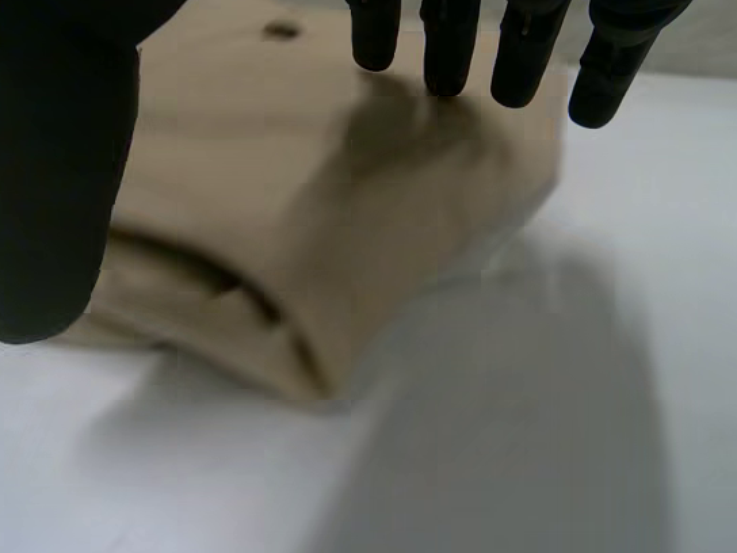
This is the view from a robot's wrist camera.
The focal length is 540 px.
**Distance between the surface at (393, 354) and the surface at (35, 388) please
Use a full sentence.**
The surface at (393, 354) and the surface at (35, 388) sit about 3.6 inches from each other.

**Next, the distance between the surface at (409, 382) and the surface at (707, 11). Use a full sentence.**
As the crow flies, the surface at (409, 382) to the surface at (707, 11) is 22.7 inches.

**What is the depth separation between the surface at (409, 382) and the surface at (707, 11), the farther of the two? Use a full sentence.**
The difference in camera distance, the surface at (707, 11) minus the surface at (409, 382), is 15.5 inches.

